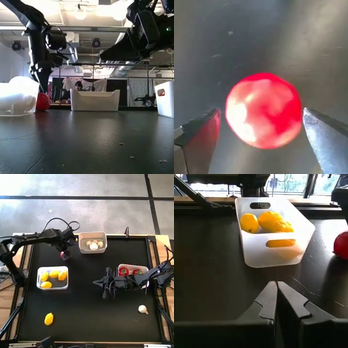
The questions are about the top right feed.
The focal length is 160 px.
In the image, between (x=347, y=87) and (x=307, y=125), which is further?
(x=347, y=87)

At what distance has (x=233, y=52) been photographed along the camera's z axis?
17.0 centimetres

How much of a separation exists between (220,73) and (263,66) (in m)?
0.049

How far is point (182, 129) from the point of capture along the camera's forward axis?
0.069 m

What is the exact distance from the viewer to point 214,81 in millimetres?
176

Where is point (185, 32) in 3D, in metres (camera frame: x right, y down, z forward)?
(-0.084, -0.061, 0.168)

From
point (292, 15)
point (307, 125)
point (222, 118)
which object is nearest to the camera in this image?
point (307, 125)

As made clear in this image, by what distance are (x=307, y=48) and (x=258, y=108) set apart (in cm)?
9.2

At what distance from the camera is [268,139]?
119 mm

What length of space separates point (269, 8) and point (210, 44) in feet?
0.244

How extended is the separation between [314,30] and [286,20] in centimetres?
3.0

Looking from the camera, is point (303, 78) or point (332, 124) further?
point (303, 78)

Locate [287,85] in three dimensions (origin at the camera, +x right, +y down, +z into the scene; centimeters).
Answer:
(2.1, -0.1, 12.7)

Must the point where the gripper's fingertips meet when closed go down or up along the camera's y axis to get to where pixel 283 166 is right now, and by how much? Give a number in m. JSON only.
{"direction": "down", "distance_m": 0.076}

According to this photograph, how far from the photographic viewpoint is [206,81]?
176 mm

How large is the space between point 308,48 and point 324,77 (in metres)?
0.036

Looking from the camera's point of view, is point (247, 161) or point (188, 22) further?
point (247, 161)

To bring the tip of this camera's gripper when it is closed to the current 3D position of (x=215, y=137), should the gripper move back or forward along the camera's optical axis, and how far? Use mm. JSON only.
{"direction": "back", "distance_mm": 18}

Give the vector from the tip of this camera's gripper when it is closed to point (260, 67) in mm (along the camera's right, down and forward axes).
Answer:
(-3, -41, 63)

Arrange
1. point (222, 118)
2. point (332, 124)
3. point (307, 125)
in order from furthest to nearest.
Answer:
point (222, 118)
point (307, 125)
point (332, 124)

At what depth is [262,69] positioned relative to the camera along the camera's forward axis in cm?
17.3

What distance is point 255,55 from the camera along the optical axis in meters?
0.170

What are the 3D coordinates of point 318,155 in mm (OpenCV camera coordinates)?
(32, 39, 90)

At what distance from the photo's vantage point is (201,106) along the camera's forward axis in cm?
18.1

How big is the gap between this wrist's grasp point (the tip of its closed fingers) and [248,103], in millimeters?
16

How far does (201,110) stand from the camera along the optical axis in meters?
0.182
